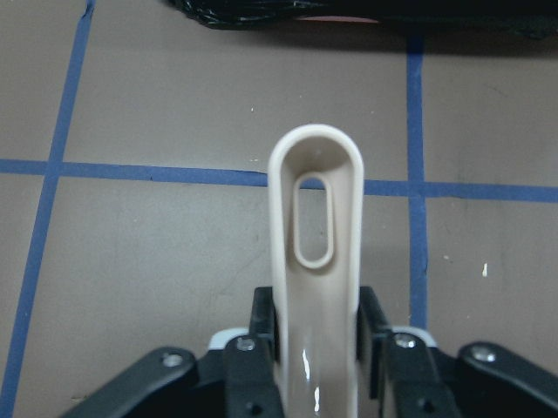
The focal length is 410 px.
1. In this picture, how far from the camera is point (6, 138)? No need to be exact. Spell it out.
Eleven inches
2. From where the camera stands, is point (173, 401) or point (242, 154) closer?
Point (173, 401)
3. depth from camera for point (330, 124)
No need to be exact. Spell it out.
Ten inches
4. please estimate depth for point (519, 31)
No need to be exact. Spell it out.
Ten inches
